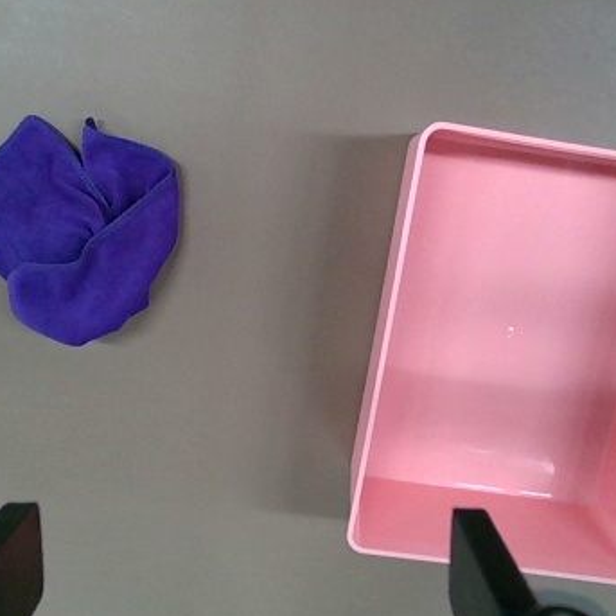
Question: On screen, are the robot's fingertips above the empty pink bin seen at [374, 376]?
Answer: No.

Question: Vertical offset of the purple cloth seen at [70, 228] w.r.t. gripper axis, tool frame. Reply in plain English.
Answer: I'd say 46 mm up.

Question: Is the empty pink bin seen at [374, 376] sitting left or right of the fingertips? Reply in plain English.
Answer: The answer is right.

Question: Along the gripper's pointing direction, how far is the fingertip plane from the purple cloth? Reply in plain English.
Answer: 390 mm from the fingertips.

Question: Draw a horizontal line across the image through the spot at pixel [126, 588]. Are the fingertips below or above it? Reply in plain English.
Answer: In the image, the fingertips are above the spot at pixel [126, 588].

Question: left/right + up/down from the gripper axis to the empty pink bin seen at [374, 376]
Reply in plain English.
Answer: Move 70 mm to the right and 60 mm down.

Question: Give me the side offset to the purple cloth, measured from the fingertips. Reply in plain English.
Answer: From here, 164 mm to the left.

